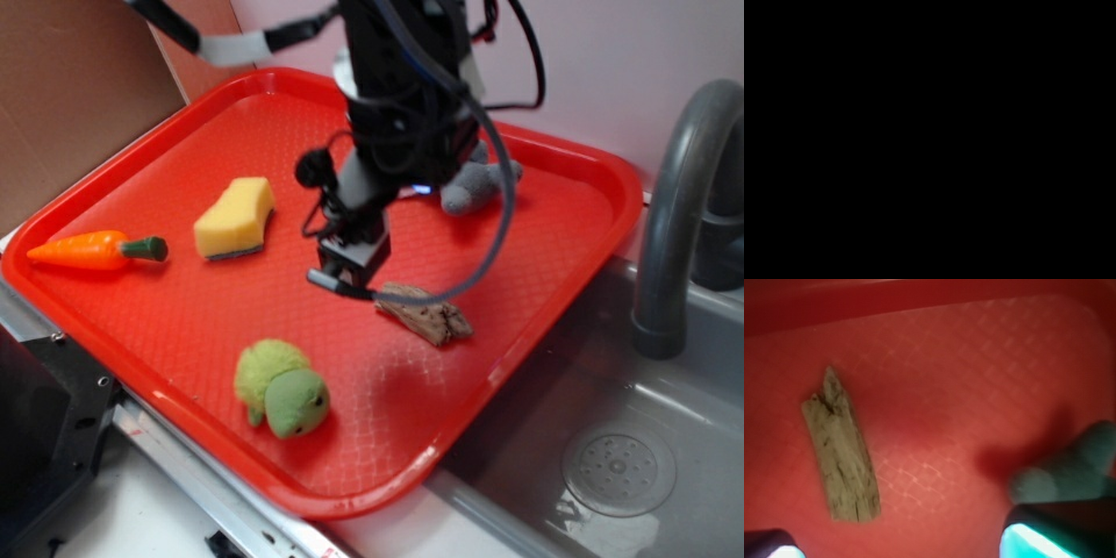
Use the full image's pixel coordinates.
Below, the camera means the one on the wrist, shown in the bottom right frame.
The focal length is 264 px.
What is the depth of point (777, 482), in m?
0.112
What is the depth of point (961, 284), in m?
0.106
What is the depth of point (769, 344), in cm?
10.2
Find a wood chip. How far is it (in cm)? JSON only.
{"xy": [842, 456], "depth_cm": 10.2}
